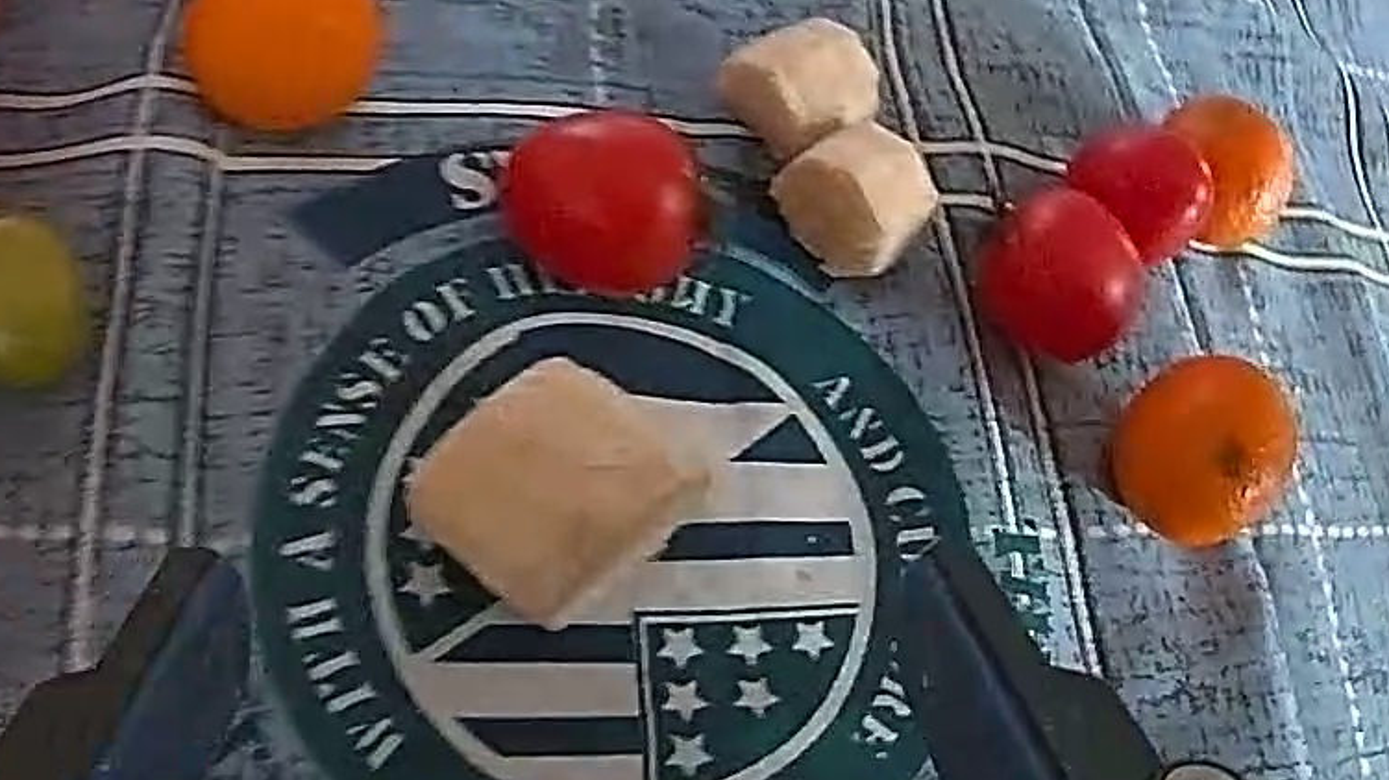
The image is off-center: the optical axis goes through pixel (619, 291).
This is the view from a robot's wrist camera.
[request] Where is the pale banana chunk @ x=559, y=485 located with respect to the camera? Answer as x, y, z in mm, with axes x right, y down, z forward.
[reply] (-2, 29, 151)
